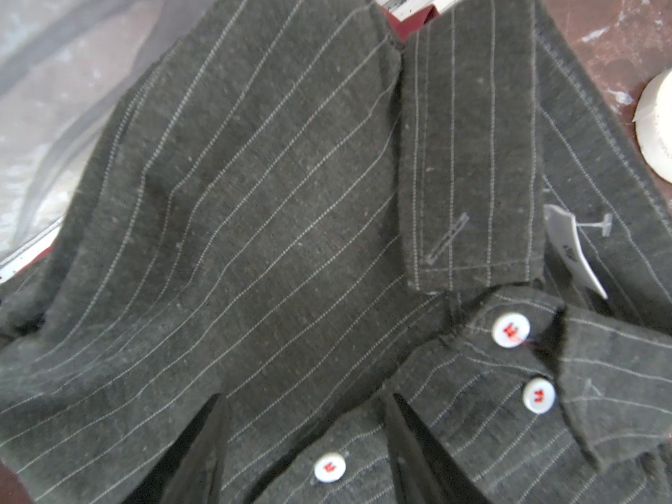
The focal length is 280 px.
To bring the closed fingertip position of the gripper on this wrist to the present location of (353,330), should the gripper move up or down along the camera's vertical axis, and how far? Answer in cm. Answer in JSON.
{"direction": "up", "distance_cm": 2.3}

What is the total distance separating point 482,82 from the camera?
0.096 meters

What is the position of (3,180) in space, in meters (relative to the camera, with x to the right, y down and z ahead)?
(-0.176, -0.036, 0.132)

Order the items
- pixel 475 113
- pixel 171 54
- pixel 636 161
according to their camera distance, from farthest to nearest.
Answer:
pixel 636 161 > pixel 475 113 > pixel 171 54

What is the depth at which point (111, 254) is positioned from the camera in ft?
0.275

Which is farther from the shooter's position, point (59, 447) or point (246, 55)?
point (59, 447)

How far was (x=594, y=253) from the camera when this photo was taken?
0.123 meters

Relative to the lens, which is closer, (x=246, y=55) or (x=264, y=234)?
(x=246, y=55)

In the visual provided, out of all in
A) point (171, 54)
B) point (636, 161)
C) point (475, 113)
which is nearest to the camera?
point (171, 54)

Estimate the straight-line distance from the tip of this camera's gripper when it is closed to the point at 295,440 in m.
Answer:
0.019

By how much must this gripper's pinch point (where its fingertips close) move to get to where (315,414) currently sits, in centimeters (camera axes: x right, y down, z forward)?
(0.2, 0.6, 1.1)

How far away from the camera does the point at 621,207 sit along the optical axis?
119 mm

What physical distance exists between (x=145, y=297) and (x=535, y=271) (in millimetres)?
131

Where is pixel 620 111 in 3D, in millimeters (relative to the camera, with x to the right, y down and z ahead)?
(186, -87, 206)

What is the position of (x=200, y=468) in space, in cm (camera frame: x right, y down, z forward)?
(-3.5, 5.2, 6.9)

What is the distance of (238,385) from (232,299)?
0.031m

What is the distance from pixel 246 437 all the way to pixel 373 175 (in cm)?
10.2

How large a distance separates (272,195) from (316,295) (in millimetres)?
37

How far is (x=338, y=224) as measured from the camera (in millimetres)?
102

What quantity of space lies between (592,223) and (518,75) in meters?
0.065

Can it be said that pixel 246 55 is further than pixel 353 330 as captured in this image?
No

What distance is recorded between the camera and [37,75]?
108mm

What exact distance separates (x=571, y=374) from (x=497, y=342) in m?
0.023

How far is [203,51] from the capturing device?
2.94 inches

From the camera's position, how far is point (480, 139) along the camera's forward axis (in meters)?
0.094

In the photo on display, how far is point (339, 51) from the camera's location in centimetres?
8.8

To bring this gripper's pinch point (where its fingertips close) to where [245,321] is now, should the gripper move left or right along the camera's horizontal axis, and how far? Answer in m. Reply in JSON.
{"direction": "left", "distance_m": 0.025}
